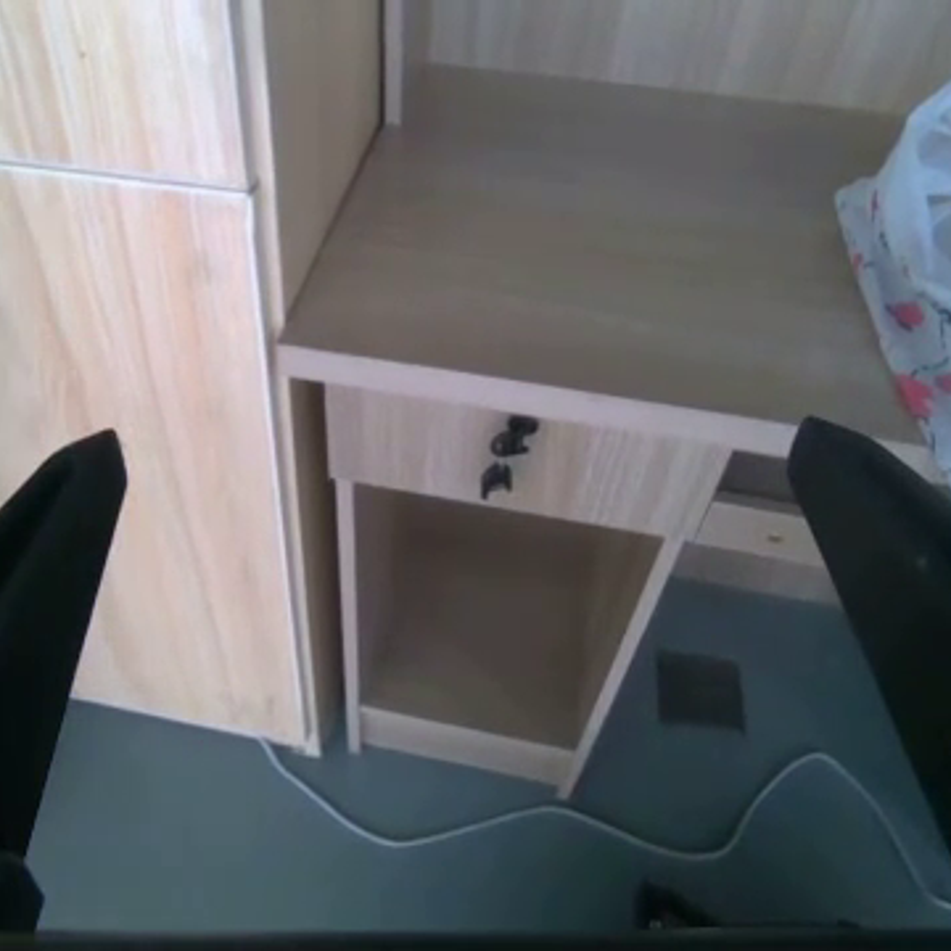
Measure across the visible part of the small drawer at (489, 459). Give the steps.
Real span ≈ 28.3 cm
Edges: (329, 434), (710, 494)
Apparent span = √((710 - 329)² + (494 - 434)²) = 386 px
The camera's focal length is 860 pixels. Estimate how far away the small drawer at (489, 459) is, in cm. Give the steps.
Depth = focal length × real span / apparent span = 860 × 28.3 / 386 = 63.1 cm
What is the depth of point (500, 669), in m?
1.06
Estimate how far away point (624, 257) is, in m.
0.66
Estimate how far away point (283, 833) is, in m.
1.04
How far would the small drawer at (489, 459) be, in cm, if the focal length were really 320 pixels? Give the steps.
Depth = focal length × real span / apparent span = 320 × 28.3 / 386 = 23.5 cm
